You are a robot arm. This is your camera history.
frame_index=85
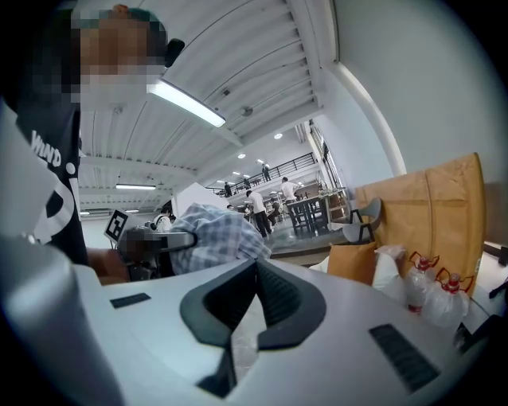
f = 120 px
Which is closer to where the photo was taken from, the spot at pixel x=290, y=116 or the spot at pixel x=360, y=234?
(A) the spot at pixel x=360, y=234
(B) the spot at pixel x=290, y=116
(A) the spot at pixel x=360, y=234
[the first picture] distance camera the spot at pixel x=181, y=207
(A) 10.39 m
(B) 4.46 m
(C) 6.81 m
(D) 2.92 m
(B) 4.46 m
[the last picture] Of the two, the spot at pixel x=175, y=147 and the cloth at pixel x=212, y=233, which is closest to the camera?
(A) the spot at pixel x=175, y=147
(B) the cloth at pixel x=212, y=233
(B) the cloth at pixel x=212, y=233
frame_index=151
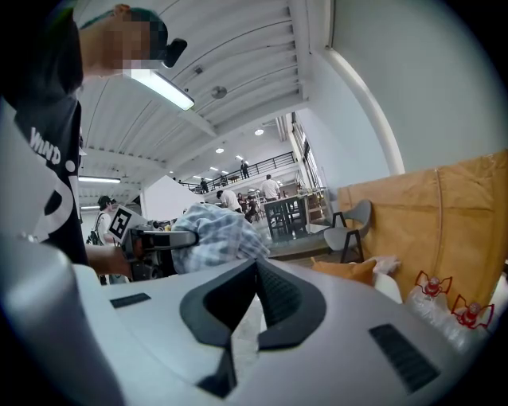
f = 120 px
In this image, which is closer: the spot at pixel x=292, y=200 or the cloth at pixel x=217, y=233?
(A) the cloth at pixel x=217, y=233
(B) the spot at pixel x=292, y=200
(A) the cloth at pixel x=217, y=233
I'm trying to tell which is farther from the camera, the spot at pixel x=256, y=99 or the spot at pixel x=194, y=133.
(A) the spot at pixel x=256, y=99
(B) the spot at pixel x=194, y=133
(B) the spot at pixel x=194, y=133
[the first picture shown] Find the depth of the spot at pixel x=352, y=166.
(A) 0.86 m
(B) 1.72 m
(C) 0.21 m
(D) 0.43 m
(B) 1.72 m
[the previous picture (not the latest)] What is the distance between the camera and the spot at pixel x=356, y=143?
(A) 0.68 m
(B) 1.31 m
(B) 1.31 m
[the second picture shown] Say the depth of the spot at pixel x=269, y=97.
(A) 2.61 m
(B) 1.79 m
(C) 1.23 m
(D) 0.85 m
(B) 1.79 m
